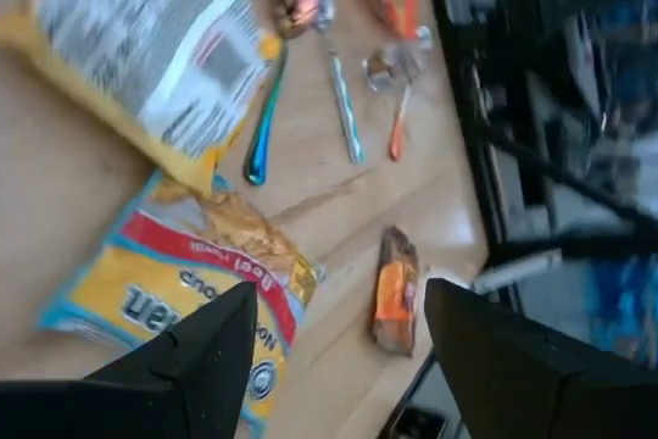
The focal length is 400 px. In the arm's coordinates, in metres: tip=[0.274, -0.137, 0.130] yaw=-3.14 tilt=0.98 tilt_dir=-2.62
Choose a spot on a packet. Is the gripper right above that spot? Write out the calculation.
Packet: at (189, 293)
Going straight down, the gripper lands at: (127, 278)
Offset right in the image ≈ 0.028 m
Offset up in the image ≈ -0.009 m
Image right, in the arm's axes = (cos(yaw), sin(yaw)) = (cos(-3.14), sin(-3.14)) = (-1.000, -0.002)
Image up, in the arm's axes = (-sin(yaw), cos(yaw)) = (0.002, -1.000)
Move = offset right × image right + offset up × image up = 0.028 × (-1.000, -0.002) + (-0.009) × (0.002, -1.000) = (-0.028, 0.009) m
Target = tip + move = (0.274, -0.137) + (-0.028, 0.009) = (0.246, -0.128) m
Length of the move = √((-0.028)² + 0.009²) = 0.029 m
Lined up (within 0.02 m)? 0.029 ≥ 0.02, so no
